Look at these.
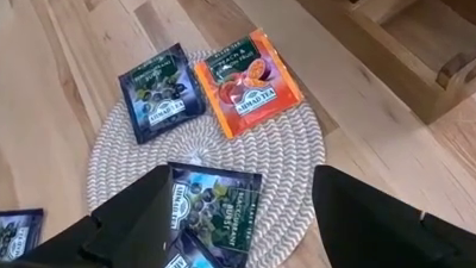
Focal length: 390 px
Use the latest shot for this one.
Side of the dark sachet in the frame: left.
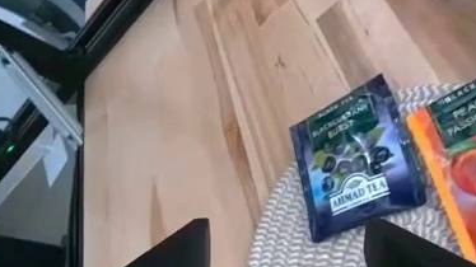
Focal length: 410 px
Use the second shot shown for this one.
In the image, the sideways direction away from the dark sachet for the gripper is left.
